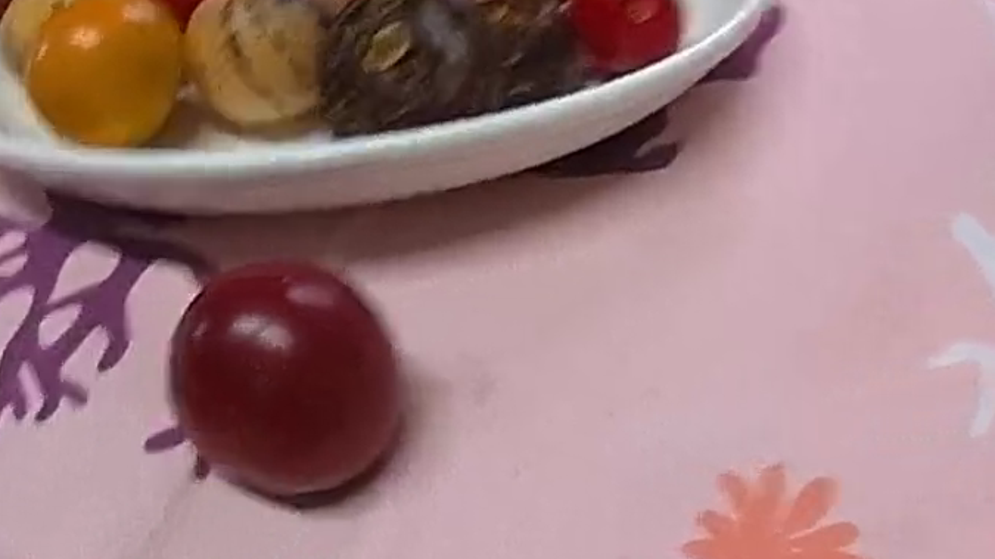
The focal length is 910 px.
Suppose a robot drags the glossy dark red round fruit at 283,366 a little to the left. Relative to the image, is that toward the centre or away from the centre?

Away from the centre.

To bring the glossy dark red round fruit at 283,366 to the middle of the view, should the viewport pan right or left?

Left.

